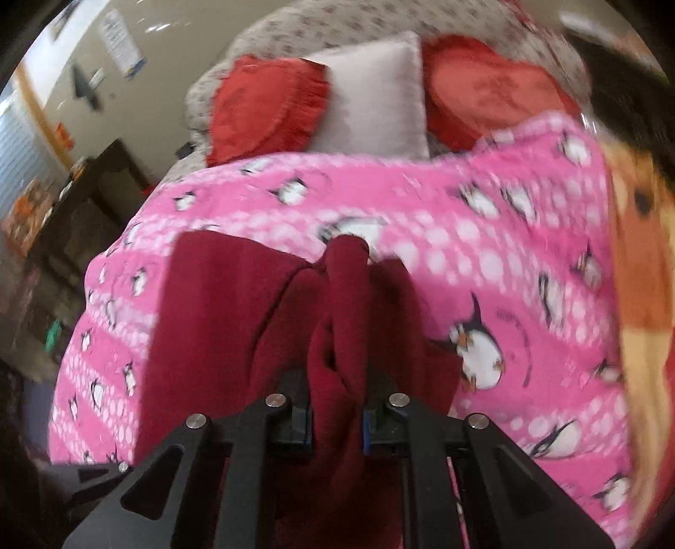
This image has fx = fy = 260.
Camera-wise, point (209, 123) or point (376, 205), which is closer?
Point (376, 205) is nearer the lens.

How long would a straight line from the white pillow located at (376, 97) to point (186, 390) be?
roughly 59.7 cm

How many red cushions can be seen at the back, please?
There are two red cushions at the back.

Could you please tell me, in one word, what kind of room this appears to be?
Bedroom

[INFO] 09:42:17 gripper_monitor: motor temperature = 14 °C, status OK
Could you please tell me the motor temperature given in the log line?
The logged motor temperature is 14 °C.

Which is the far one, point (266, 320) or point (391, 63)?
Point (391, 63), it's more distant.

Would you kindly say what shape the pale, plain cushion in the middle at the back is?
It is roughly square.

Relative to the camera, is point (186, 390) nearer than the white pillow located at (376, 97)?
yes

